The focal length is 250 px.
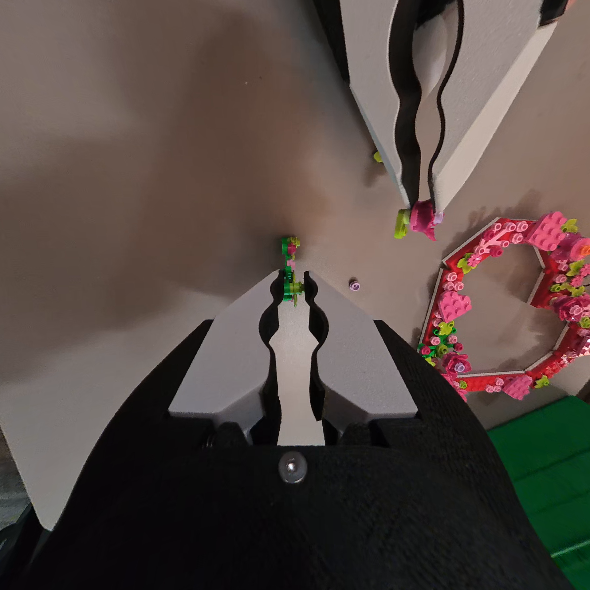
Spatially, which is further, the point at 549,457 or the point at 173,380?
the point at 549,457

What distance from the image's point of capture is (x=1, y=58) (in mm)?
116

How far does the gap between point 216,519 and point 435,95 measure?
211 millimetres

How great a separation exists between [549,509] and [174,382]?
1.109 feet

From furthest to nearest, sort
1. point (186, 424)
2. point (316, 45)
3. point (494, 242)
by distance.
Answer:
point (494, 242), point (316, 45), point (186, 424)

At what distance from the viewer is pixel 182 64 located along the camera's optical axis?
126 millimetres

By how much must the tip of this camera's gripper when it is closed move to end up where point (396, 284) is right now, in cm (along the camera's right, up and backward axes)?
(8.1, -0.5, -4.3)

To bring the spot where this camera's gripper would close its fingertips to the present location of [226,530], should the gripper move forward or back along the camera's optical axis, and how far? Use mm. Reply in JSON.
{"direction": "back", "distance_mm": 111}

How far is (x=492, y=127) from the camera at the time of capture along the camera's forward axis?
88 mm

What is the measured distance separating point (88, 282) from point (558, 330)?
401 mm

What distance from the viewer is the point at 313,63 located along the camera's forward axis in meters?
0.132

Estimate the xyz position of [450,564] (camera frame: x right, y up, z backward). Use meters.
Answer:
(0.024, -0.042, -0.039)

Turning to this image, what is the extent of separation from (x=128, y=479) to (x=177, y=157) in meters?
0.152

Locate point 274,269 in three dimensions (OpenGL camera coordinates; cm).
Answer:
(-1.5, 1.9, -17.7)

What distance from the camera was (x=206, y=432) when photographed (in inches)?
2.37

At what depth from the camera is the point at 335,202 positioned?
0.538 feet

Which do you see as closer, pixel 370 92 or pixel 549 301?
pixel 370 92

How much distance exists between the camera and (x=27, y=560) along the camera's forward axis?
1.629 feet

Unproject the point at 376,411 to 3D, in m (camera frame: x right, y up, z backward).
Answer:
(0.021, -0.030, -0.064)

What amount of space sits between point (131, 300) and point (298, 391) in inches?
6.12

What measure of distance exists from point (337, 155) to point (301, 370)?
0.168m

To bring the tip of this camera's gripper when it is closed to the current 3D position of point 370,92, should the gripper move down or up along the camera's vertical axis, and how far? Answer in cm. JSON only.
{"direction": "up", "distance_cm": 7.1}

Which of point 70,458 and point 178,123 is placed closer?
point 178,123

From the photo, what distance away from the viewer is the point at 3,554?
2.024 feet

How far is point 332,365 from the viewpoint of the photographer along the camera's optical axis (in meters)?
0.077

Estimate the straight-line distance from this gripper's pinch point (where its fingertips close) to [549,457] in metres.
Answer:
0.322

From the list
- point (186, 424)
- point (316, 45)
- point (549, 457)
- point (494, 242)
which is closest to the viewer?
point (186, 424)
